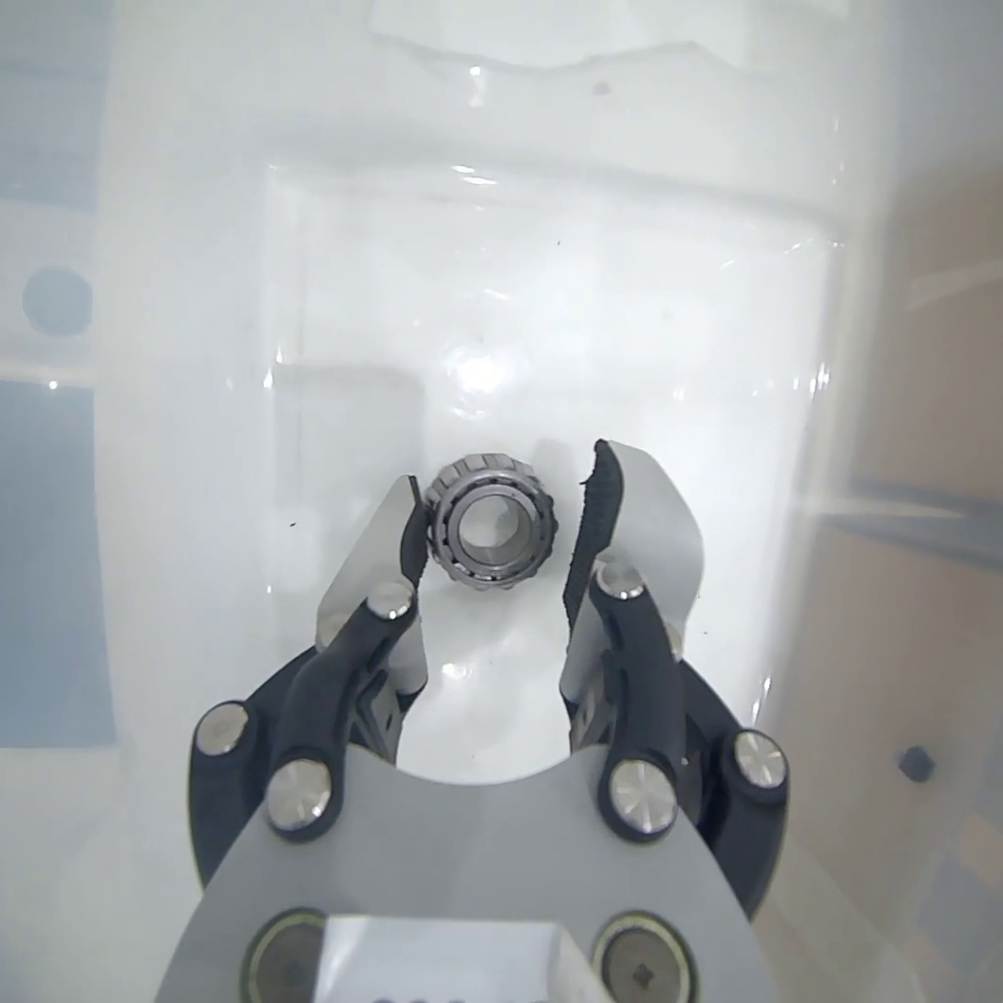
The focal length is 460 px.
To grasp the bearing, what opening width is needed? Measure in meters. 0.032
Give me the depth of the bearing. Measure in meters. 0.130
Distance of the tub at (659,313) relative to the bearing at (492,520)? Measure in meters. 0.078
